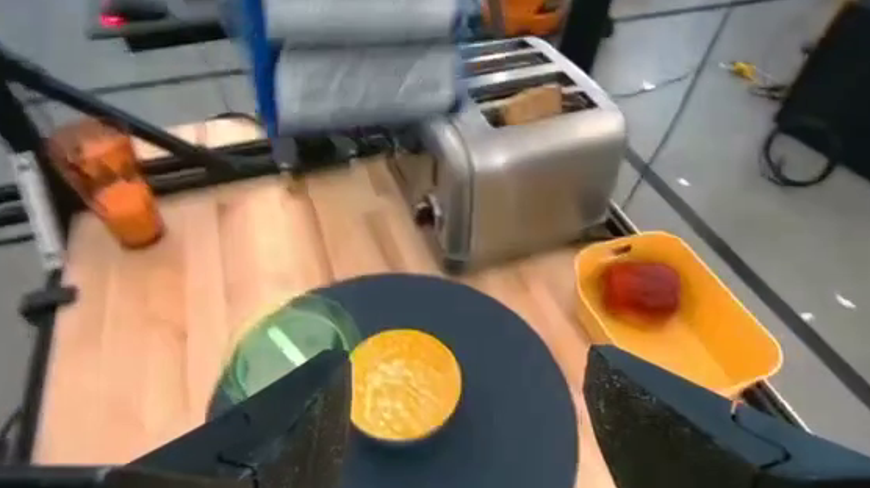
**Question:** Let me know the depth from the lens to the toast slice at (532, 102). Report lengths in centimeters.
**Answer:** 58.5 centimeters or so.

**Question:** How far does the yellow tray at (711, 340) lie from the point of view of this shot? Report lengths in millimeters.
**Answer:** The depth is 569 millimeters.

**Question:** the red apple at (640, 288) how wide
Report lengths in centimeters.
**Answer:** I'd put it at 8.4 centimeters.

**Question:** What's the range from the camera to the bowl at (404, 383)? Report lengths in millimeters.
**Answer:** About 505 millimeters.

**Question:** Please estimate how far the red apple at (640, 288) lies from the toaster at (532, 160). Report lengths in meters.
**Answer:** It comes to 0.190 meters.

